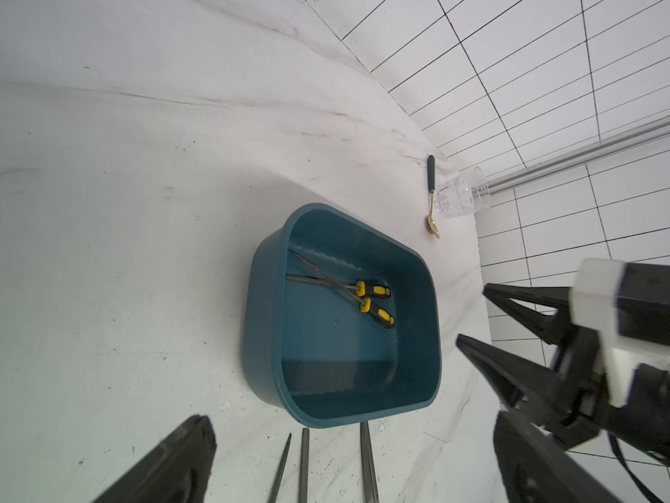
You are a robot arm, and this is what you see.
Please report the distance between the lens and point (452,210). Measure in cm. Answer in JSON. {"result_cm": 61.7}
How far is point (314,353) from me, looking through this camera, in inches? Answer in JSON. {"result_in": 12.1}
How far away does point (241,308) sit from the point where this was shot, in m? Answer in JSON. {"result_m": 0.260}
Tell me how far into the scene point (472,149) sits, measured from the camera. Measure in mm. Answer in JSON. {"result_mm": 729}
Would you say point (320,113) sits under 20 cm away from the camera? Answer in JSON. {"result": false}
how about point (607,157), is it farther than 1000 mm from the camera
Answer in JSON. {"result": false}
